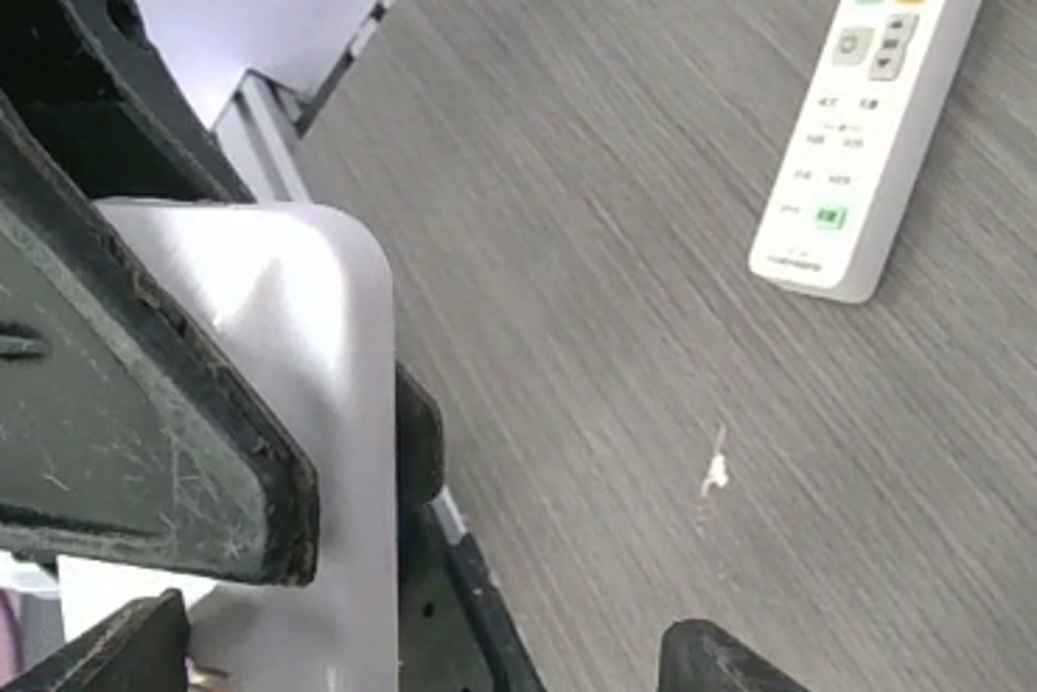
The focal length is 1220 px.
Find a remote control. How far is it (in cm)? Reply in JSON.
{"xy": [811, 242], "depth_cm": 35.7}
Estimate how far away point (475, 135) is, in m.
0.518
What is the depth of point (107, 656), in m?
0.120
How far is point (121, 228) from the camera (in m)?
0.145
